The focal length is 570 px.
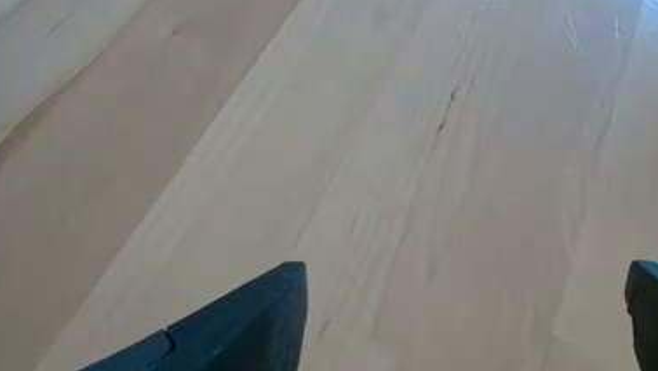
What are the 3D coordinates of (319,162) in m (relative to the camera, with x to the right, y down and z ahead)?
(-0.003, -0.008, 0.205)

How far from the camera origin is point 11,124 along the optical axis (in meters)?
0.194

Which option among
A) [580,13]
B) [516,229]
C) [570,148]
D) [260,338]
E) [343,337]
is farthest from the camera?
[580,13]

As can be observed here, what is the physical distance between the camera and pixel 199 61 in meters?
0.215

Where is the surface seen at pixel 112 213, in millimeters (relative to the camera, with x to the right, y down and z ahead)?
(-67, 9, 186)

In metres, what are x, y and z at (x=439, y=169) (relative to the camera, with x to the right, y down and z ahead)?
(0.042, -0.006, 0.211)

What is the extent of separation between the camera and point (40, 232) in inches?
7.10

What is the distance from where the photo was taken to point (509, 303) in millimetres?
192

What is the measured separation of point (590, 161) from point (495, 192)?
50 millimetres

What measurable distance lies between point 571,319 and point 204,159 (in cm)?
14.1

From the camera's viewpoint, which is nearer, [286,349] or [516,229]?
[286,349]

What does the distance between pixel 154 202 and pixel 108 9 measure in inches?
3.16

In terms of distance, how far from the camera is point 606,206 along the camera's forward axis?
216 millimetres

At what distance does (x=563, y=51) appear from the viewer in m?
0.248

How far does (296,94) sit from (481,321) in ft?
0.349

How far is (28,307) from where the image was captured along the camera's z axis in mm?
171

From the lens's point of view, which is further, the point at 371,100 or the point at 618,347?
the point at 371,100

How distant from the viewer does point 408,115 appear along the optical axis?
21.9 centimetres

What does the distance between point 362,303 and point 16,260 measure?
0.104 m

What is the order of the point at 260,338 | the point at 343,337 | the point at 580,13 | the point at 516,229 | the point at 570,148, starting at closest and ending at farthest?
1. the point at 260,338
2. the point at 343,337
3. the point at 516,229
4. the point at 570,148
5. the point at 580,13

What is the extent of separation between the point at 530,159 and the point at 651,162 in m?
0.059

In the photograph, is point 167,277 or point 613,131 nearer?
point 167,277

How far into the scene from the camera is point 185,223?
0.188m
